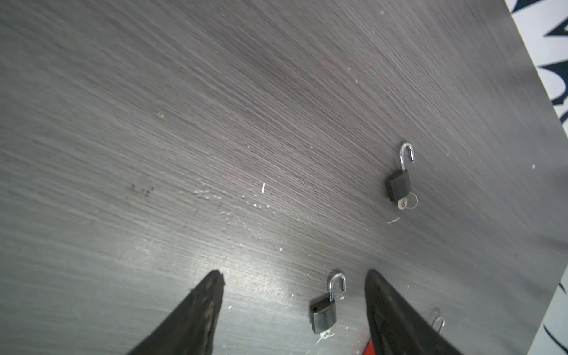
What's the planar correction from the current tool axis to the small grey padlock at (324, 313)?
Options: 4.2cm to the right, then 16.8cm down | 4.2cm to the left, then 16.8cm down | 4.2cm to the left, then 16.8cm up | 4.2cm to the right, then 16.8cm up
4.2cm to the right, then 16.8cm down
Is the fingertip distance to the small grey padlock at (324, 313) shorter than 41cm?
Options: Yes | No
Yes
